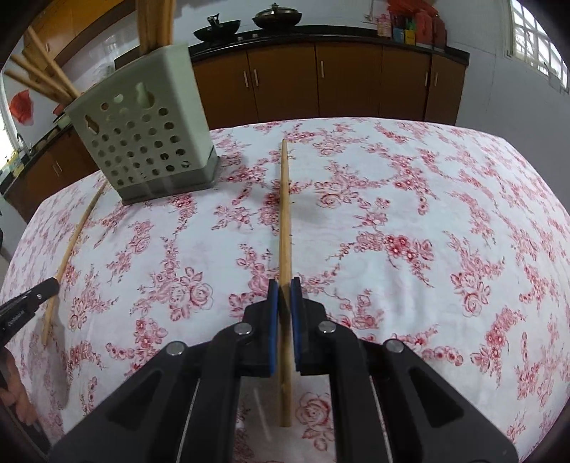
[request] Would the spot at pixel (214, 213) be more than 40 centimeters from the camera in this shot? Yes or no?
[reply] no
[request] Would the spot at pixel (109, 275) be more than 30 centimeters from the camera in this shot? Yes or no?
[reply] no
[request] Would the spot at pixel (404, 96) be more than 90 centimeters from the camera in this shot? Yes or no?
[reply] yes
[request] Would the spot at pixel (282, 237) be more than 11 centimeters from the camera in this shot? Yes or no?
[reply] yes
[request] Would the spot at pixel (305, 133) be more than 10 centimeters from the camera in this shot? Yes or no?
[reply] yes
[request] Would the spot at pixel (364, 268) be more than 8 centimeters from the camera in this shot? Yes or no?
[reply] yes
